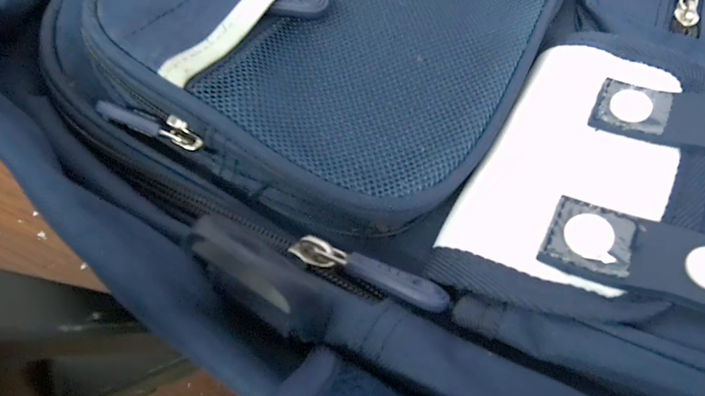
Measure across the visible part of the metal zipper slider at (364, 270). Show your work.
Physical size ≈ 4.6 cm
Edge pixels: (293, 243), (449, 304)
Size in the image = √((449 - 293)² + (304 - 243)²) = 168 px
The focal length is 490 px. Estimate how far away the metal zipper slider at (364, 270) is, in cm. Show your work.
Distance from the camera = focal length × physical size / size in the image = 490 × 4.6 / 168 = 13.4 cm
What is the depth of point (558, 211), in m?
0.148
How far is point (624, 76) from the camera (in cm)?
17.7
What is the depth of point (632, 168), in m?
0.156
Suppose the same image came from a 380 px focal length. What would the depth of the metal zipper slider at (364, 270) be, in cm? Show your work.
Distance from the camera = focal length × physical size / size in the image = 380 × 4.6 / 168 = 10.4 cm
